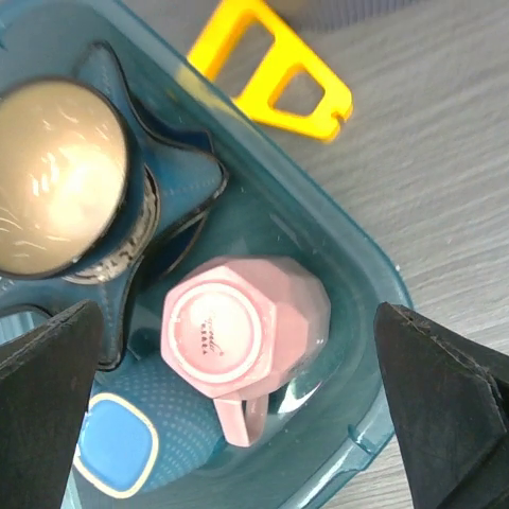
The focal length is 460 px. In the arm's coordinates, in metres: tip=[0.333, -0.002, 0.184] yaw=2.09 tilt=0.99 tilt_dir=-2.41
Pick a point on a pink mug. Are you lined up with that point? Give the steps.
Pink mug: pixel (246, 308)
Spot straight below the gripper: (297, 305)
Offset right in the picture ~ -0.020 m
Offset up in the picture ~ 0.000 m
Picture right, in the arm's axes = (cos(yaw), sin(yaw)) = (cos(2.09), sin(2.09)) = (-0.496, 0.868)
Picture up, in the arm's axes = (-sin(yaw), cos(yaw)) = (-0.868, -0.496)
Move = offset right * picture right + offset up * picture up = -0.020 * (-0.496, 0.868) + 0.000 * (-0.868, -0.496) = (0.010, -0.017) m
Target = tip + move = (0.333, -0.002) + (0.010, -0.017) = (0.343, -0.019) m
Length of the move = sqrt(0.010**2 + (-0.017)**2) = 0.01972 m
Lined up (within 0.02 m)? 0.01972 < 0.02, so yes
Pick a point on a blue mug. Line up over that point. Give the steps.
Blue mug: pixel (150, 432)
Spot straight below the gripper: (297, 305)
Offset right in the picture ~ -0.073 m
Offset up in the picture ~ -0.064 m
Picture right, in the arm's axes = (cos(yaw), sin(yaw)) = (cos(2.09), sin(2.09)) = (-0.496, 0.868)
Picture up, in the arm's axes = (-sin(yaw), cos(yaw)) = (-0.868, -0.496)
Move = offset right * picture right + offset up * picture up = -0.073 * (-0.496, 0.868) + (-0.064) * (-0.868, -0.496) = (0.092, -0.032) m
Target = tip + move = (0.333, -0.002) + (0.092, -0.032) = (0.425, -0.034) m
Length of the move = sqrt(0.092**2 + (-0.032)**2) = 0.097 m
Lined up before the move (within 0.02 m)? 0.097 >= 0.02, so no
